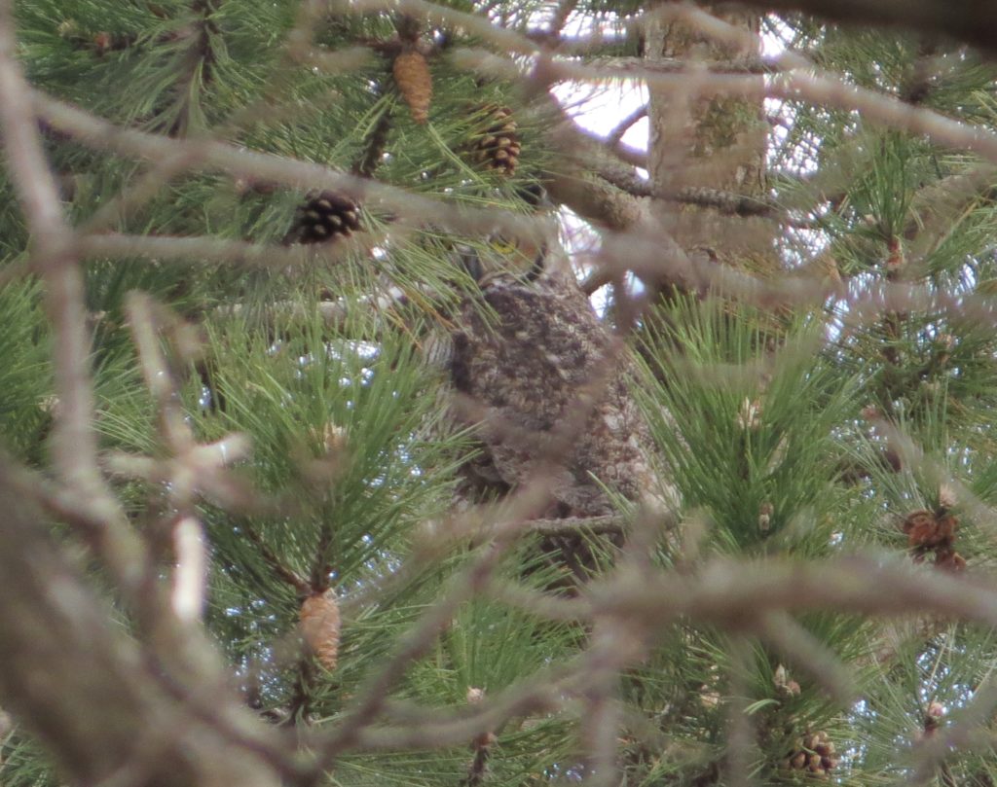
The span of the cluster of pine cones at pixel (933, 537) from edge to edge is 0.06 m.
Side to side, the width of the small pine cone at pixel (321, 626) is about 0.03 m.
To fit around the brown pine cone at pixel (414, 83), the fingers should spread 0.04 m.
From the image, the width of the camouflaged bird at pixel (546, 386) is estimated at 0.26 m.
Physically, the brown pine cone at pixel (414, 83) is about 0.08 m in length.
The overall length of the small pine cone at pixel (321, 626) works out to 0.07 m.
